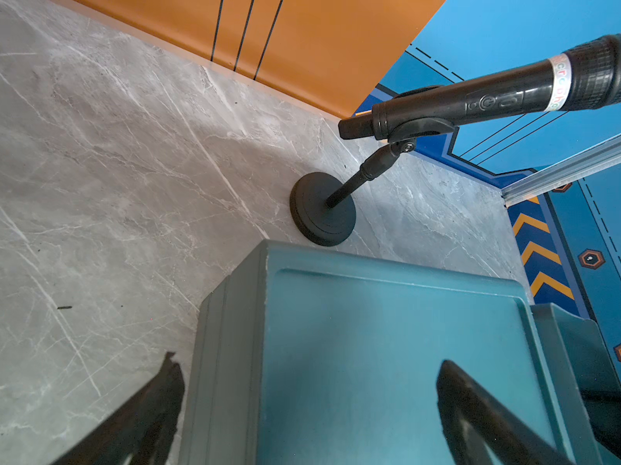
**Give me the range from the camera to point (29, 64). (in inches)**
11.2 inches.

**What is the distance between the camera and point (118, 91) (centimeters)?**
32.2 centimeters.

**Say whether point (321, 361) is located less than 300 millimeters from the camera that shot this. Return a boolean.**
True

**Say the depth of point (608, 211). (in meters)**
0.602 meters.

